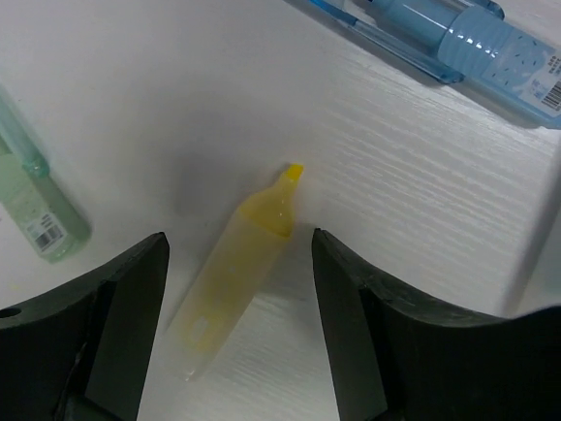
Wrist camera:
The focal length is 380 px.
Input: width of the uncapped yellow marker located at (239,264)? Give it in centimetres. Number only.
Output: 2.4
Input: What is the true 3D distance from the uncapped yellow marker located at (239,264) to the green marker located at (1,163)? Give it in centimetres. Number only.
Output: 10.6
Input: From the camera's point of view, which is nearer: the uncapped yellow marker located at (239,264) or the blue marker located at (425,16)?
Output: blue marker
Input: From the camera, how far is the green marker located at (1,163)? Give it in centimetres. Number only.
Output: 15.6
